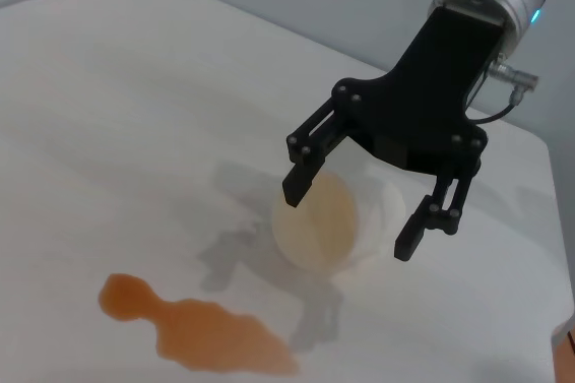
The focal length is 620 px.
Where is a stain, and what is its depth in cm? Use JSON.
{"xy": [201, 335], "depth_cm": 35.4}
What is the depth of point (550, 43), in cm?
77.1
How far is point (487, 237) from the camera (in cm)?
55.9
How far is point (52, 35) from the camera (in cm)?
60.1
